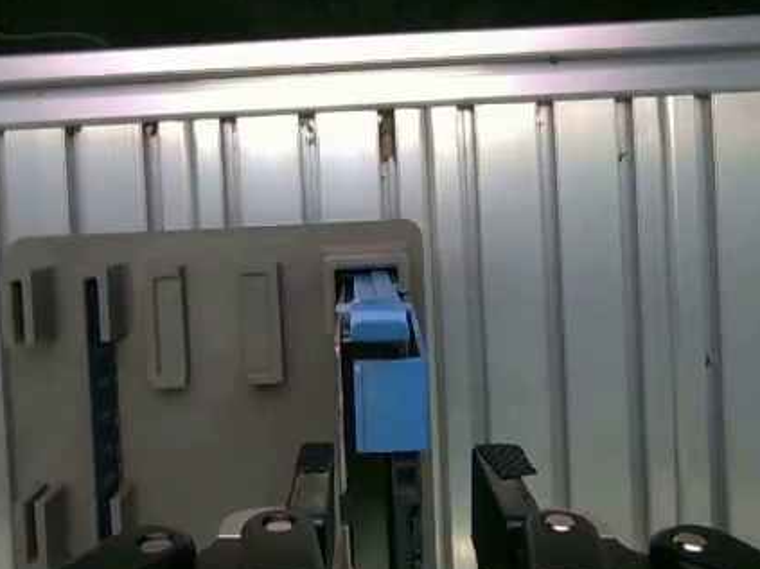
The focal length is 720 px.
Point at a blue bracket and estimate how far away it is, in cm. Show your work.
Pixel: (392, 415)
Endpoints: (353, 366), (424, 357)
Size in the image = sqrt((424 - 353)^2 + (366 - 357)^2) = 72 px
Real size ≈ 2.0 cm
Depth = focal length * real size / size in the image = 720 * 2.0 / 72 = 20.0 cm
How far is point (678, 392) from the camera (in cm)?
36.2
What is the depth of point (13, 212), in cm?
36.3
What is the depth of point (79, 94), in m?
0.363
